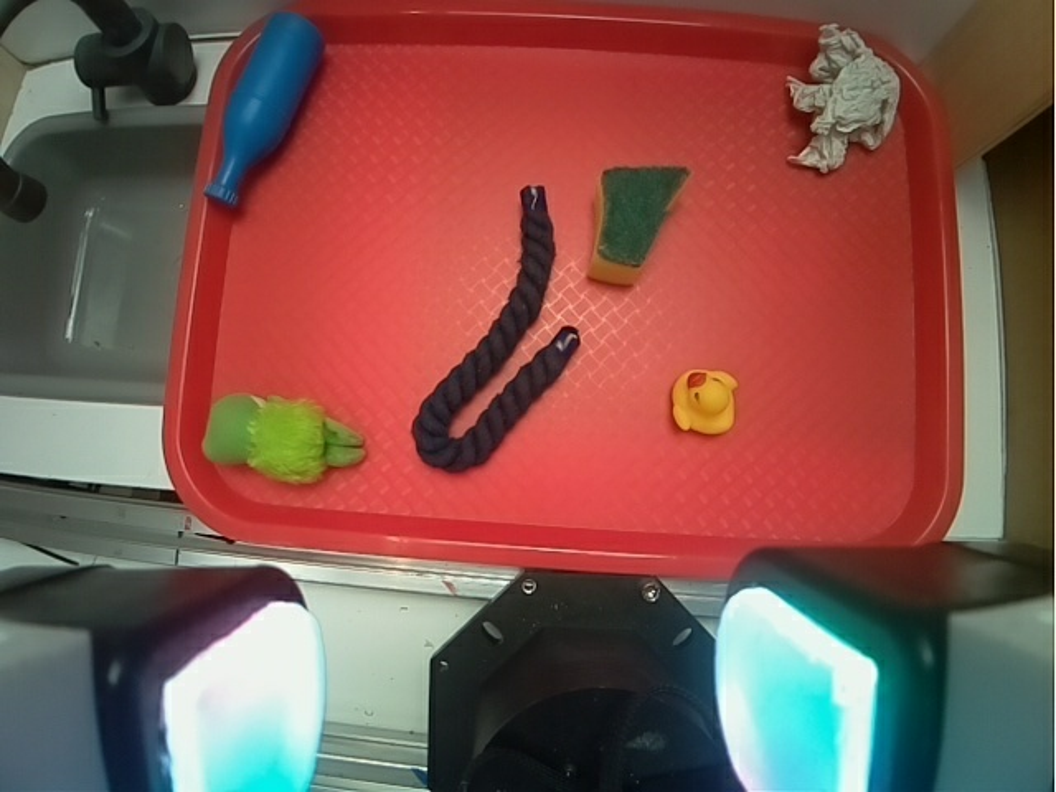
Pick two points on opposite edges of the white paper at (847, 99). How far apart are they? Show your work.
Real size ~ 5.7 cm
Endpoints: (792, 99), (898, 99)
Size in the image = 898 - 792 = 106 px
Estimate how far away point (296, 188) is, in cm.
29.7
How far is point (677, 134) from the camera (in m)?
0.292
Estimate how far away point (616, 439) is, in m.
0.275
